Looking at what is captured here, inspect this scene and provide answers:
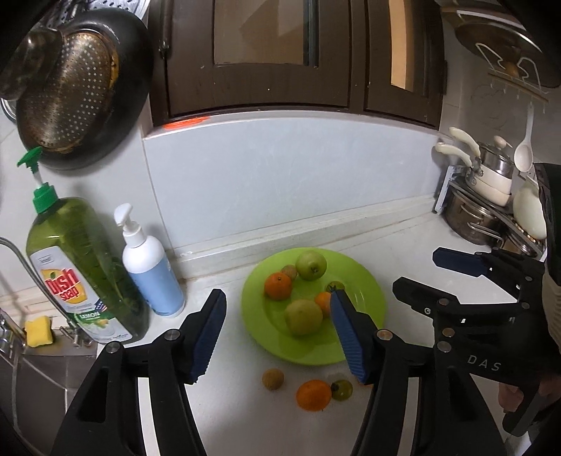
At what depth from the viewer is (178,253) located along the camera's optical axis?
13.62 inches

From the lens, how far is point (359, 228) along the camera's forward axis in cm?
46.5

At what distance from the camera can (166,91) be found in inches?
9.66

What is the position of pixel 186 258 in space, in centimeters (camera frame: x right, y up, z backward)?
(-15.8, -3.4, -34.8)

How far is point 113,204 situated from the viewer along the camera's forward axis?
251mm

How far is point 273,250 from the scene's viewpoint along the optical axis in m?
0.405

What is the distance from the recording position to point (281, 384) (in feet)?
0.714

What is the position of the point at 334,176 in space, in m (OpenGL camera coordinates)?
(0.105, 0.114, -0.378)

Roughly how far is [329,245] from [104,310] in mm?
419

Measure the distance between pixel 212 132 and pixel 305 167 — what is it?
0.164 meters

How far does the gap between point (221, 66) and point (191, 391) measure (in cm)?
47.4

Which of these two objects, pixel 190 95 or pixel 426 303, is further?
pixel 190 95

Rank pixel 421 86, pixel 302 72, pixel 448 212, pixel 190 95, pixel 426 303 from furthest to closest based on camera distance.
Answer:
pixel 448 212 > pixel 421 86 > pixel 302 72 > pixel 190 95 > pixel 426 303

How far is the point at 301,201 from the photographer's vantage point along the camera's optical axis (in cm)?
38.4

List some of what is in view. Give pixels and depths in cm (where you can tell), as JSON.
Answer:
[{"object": "white pump bottle", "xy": [152, 277], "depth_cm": 23.8}, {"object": "loose mandarin", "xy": [313, 394], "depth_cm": 18.6}, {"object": "loose lychee", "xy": [273, 379], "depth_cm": 21.4}, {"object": "green dish soap bottle", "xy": [79, 270]}]

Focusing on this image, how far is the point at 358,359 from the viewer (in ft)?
0.228

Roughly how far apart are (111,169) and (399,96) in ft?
2.006

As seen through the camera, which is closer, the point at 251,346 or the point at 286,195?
the point at 251,346
